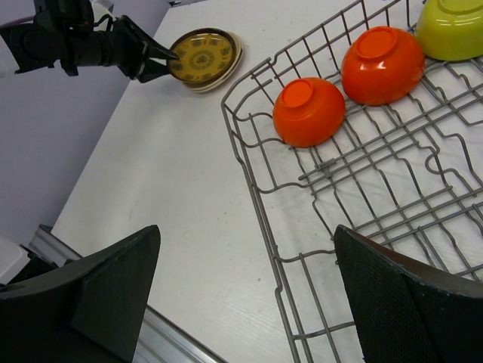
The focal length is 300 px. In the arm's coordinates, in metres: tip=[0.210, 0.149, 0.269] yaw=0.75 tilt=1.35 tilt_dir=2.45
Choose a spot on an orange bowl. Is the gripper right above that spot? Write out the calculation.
Orange bowl: at (383, 64)
Going straight down, the gripper lands at: (354, 281)
Offset right in the picture: about 0.086 m
Offset up in the picture: about 0.251 m
Picture right, in the arm's axes = (cos(yaw), sin(yaw)) = (cos(0.75), sin(0.75)) = (0.732, 0.682)
Picture up, in the arm's axes = (-sin(yaw), cos(yaw)) = (-0.682, 0.732)
Move = offset right * picture right + offset up * picture up = 0.086 * (0.732, 0.682) + 0.251 * (-0.682, 0.732) = (-0.108, 0.242) m
Target = tip + move = (0.210, 0.149) + (-0.108, 0.242) = (0.102, 0.391) m
Distance to move = sqrt((-0.108)^2 + 0.242^2) = 0.265 m
Lined up (within 0.02 m)? 0.265 >= 0.02, so no
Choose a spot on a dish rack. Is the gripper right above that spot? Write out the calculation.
Dish rack: at (396, 178)
Going straight down, the gripper lands at: (354, 281)
Offset right in the picture: about 0.069 m
Offset up in the picture: about 0.120 m
Picture right, in the arm's axes = (cos(yaw), sin(yaw)) = (cos(0.75), sin(0.75)) = (0.732, 0.682)
Picture up, in the arm's axes = (-sin(yaw), cos(yaw)) = (-0.682, 0.732)
Move = offset right * picture right + offset up * picture up = 0.069 * (0.732, 0.682) + 0.120 * (-0.682, 0.732) = (-0.031, 0.135) m
Target = tip + move = (0.210, 0.149) + (-0.031, 0.135) = (0.179, 0.284) m
Distance to move = sqrt((-0.031)^2 + 0.135^2) = 0.139 m
Lined up (within 0.02 m)? 0.139 >= 0.02, so no
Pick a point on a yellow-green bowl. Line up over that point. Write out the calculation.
Yellow-green bowl: at (450, 24)
Going straight down, the gripper lands at: (354, 281)
Offset right in the picture: about 0.166 m
Offset up in the picture: about 0.280 m
Picture right, in the arm's axes = (cos(yaw), sin(yaw)) = (cos(0.75), sin(0.75)) = (0.732, 0.682)
Picture up, in the arm's axes = (-sin(yaw), cos(yaw)) = (-0.682, 0.732)
Move = offset right * picture right + offset up * picture up = 0.166 * (0.732, 0.682) + 0.280 * (-0.682, 0.732) = (-0.069, 0.318) m
Target = tip + move = (0.210, 0.149) + (-0.069, 0.318) = (0.141, 0.467) m
Distance to move = sqrt((-0.069)^2 + 0.318^2) = 0.325 m
Lined up to begin with (within 0.02 m)? 0.325 >= 0.02, so no
